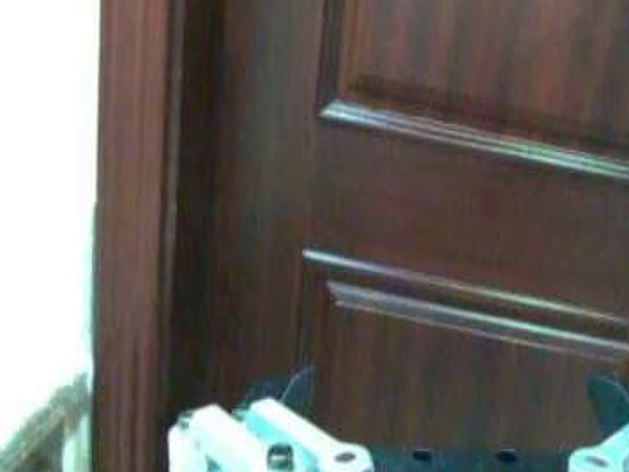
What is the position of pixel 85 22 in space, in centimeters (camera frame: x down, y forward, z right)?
(-15.0, 57.3, -20.8)

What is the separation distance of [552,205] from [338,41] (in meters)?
0.28

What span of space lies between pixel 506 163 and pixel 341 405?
0.29 meters

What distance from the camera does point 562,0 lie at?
57.0 centimetres

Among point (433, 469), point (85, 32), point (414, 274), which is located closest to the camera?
point (433, 469)

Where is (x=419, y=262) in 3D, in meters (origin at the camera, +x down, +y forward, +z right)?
(0.023, 0.658, 0.122)

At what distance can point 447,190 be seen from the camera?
0.64 metres

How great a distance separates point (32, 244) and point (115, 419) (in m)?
0.16

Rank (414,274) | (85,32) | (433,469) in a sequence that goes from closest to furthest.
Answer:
(433,469) → (85,32) → (414,274)

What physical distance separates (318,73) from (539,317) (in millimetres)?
327

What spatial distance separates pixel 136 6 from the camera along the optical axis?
0.56m

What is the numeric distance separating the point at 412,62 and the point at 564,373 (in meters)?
0.32

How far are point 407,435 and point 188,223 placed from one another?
12.38 inches

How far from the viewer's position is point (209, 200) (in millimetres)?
683

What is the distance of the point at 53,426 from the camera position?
0.59 meters

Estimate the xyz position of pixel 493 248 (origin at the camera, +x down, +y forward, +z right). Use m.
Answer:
(0.011, 0.636, 0.204)

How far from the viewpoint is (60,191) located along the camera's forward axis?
0.60m

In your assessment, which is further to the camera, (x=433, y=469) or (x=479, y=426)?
(x=479, y=426)

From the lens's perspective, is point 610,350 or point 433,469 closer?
point 433,469

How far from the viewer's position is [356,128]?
2.119ft

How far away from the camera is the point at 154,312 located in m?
0.62

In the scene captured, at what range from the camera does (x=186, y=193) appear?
2.057 feet
